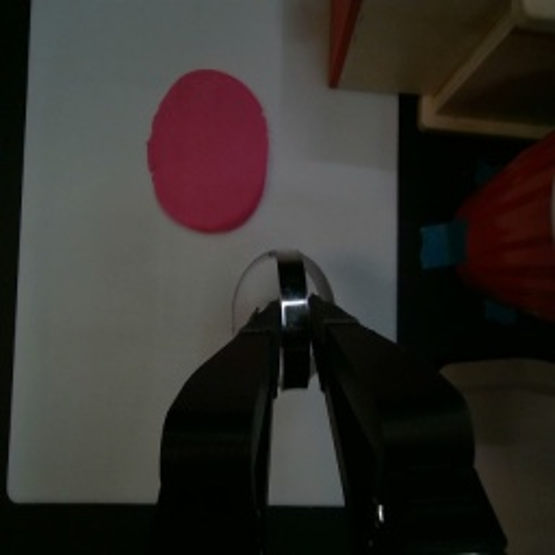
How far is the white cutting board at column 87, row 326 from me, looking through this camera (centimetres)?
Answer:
23.7 cm
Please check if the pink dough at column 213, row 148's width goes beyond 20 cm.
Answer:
No
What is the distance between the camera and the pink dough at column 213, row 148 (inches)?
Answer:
9.4 in
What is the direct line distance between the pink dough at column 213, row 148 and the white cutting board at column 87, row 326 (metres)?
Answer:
0.129 m
